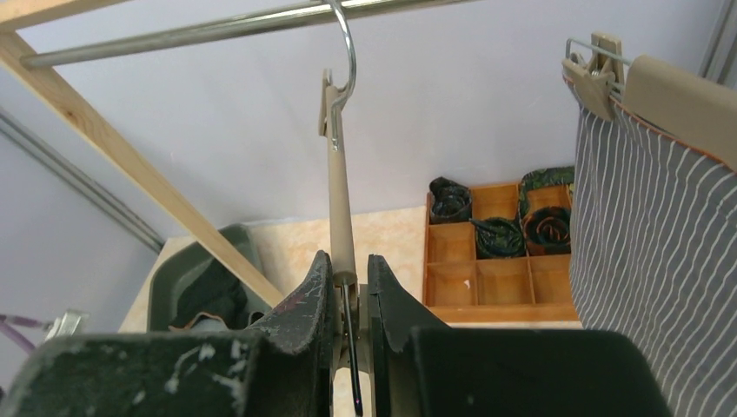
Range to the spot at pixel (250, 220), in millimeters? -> approx. 939 millimeters
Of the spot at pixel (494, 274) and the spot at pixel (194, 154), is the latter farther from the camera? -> yes
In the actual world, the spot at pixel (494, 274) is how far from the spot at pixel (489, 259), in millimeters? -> approx. 38 millimeters
